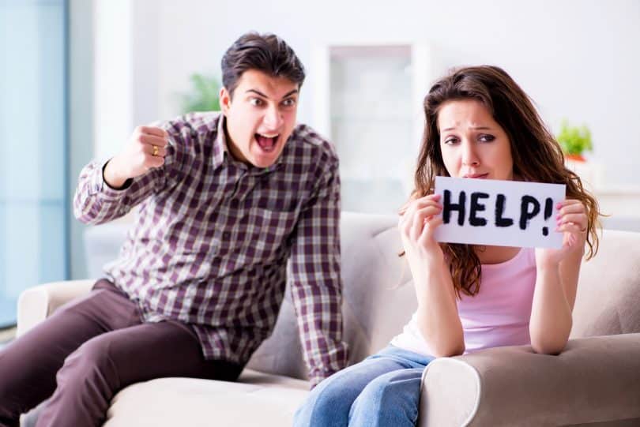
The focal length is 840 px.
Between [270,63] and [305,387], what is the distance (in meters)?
0.80

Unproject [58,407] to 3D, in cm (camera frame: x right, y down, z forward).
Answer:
(-56, 42, 180)

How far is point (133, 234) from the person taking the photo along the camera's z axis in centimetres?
221

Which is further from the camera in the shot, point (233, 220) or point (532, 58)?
point (532, 58)

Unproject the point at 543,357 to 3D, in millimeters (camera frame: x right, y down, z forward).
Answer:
(351, 227, 1321)

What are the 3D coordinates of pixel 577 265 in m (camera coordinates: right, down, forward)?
(0.44, 0.09, 1.44)

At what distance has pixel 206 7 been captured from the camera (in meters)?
5.73

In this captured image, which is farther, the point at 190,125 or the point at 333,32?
the point at 333,32

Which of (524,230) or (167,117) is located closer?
(524,230)

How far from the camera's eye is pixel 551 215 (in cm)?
132

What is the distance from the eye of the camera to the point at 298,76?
204 cm

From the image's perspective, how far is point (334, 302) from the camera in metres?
2.09

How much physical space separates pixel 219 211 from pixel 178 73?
3827 mm

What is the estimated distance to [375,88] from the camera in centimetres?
555

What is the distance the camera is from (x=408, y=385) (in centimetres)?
132

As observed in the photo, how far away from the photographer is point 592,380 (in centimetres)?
134

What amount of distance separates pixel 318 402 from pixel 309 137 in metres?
0.94

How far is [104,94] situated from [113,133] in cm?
22

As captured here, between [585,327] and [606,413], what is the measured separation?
36cm

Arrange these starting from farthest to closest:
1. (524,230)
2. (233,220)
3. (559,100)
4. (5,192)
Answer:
(559,100), (5,192), (233,220), (524,230)

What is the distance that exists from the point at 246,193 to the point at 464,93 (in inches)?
28.4

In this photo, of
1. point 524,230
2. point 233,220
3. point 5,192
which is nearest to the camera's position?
point 524,230

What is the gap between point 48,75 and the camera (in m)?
4.01
